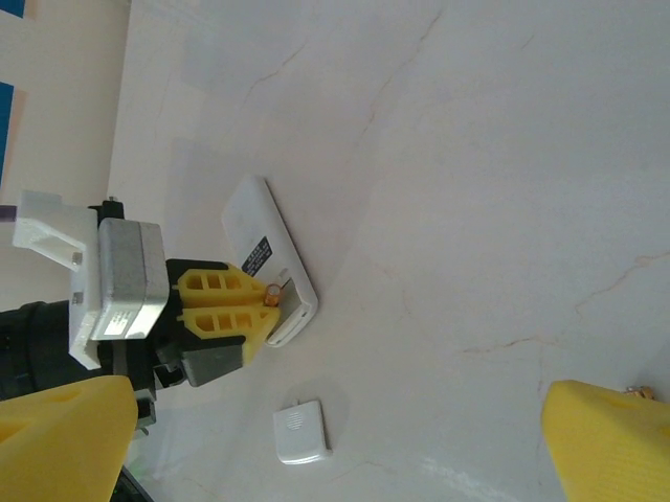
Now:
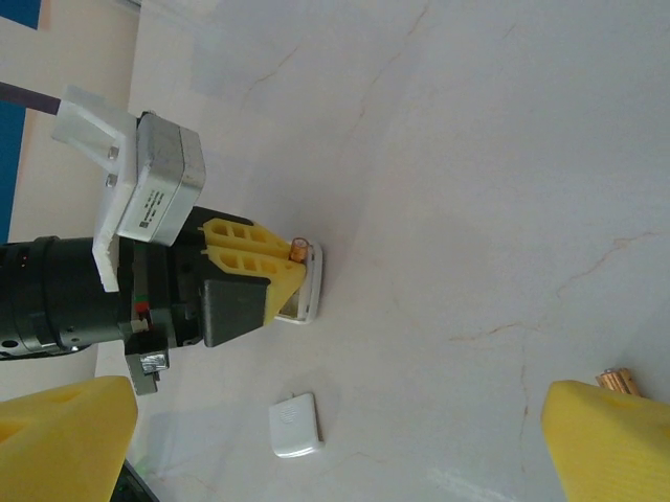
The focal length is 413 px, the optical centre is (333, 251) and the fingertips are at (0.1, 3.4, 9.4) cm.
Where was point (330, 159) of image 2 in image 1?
[338, 163]
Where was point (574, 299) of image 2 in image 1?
[593, 315]
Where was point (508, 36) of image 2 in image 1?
[528, 45]
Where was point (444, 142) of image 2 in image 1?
[458, 151]
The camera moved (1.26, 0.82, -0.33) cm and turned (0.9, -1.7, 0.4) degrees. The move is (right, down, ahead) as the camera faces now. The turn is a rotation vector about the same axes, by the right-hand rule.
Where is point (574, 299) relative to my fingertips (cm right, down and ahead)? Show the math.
Match in image 1: (593, 315)
Lens distortion: small
With the camera's turn undone = (593, 315) rotated by (-0.9, 1.7, -0.4) degrees = (612, 321)
Parallax in x = 612 - 574 = 38 px
Pixels from centre = 612 - 333 = 279 px
Depth = (focal length * move right - pixels from centre * move ahead) / parallax = (413 * 1.26 - 279 * (-0.33)) / 38 = (520.38 - (-92.07)) / 38 = 612.45 / 38 = 16.1 cm
Right of the camera = (x - centre x) * depth / focal length = (574 - 333) * 16.1 / 413 = 9.4 cm
Down from the camera = (y - centre y) * depth / focal length = (299 - 251) * 16.1 / 413 = 1.9 cm
From the fingertips = (right, down, depth) - fingertips = (9.4, 1.9, 16.1) - (0.1, 3.4, 9.4) = (9.3, -1.5, 6.7) cm
Is that point where the fingertips would close? no
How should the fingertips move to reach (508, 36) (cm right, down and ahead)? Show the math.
Match in image 1: (528, 45)
Lens distortion: small
With the camera's turn undone = (528, 45) rotated by (-0.9, 1.7, -0.4) degrees = (540, 49)
Parallax in x = 540 - 508 = 32 px
Pixels from centre = 540 - 333 = 207 px
Depth = (focal length * move right - pixels from centre * move ahead) / parallax = (413 * 1.26 - 207 * (-0.33)) / 32 = (520.38 - (-68.31)) / 32 = 588.69 / 32 = 18.4 cm
Right of the camera: about 7.9 cm
Down from the camera: about -9.7 cm
From the fingertips = (right, down, depth) - fingertips = (7.9, -9.7, 18.4) - (0.1, 3.4, 9.4) = (7.8, -13.1, 9.0) cm
Is that point where the fingertips would close? no
